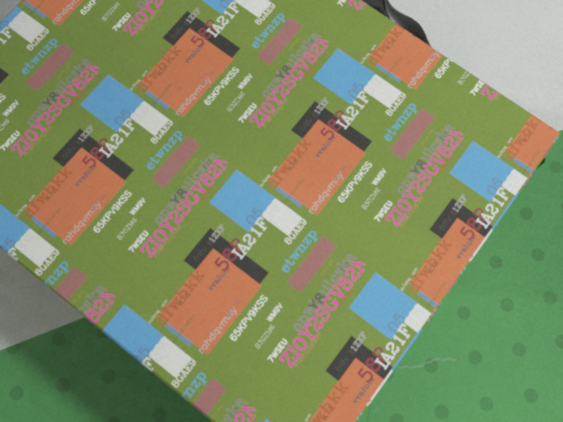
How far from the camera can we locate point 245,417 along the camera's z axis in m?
0.250

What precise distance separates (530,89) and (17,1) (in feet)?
0.854

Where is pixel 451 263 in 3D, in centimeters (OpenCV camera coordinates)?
(6.4, 2.0, 26.5)

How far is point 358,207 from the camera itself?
27.1cm

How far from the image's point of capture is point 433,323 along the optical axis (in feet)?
1.033

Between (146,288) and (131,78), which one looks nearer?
(146,288)

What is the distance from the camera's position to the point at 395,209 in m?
0.271

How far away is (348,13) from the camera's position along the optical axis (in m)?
0.294

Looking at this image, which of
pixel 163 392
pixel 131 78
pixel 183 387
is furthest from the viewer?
pixel 163 392

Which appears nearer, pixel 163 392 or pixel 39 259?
pixel 39 259

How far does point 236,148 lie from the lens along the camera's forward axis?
0.277 m

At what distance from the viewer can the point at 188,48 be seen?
0.289 meters

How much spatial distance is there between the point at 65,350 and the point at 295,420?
0.118 m

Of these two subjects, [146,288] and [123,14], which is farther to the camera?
[123,14]

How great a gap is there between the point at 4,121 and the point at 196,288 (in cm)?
10.3

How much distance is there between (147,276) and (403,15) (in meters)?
0.184

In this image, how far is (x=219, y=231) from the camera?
268 millimetres

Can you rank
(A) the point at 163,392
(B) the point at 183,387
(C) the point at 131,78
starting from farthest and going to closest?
1. (A) the point at 163,392
2. (C) the point at 131,78
3. (B) the point at 183,387

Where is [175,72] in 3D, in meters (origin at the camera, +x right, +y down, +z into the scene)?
(-0.043, -0.056, 0.286)

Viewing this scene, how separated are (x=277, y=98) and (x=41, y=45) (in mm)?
99

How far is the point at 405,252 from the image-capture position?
26.7 cm

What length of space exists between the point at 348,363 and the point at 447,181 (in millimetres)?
80

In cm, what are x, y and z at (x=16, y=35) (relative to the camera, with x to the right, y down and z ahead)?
(-10.9, -7.2, 29.0)
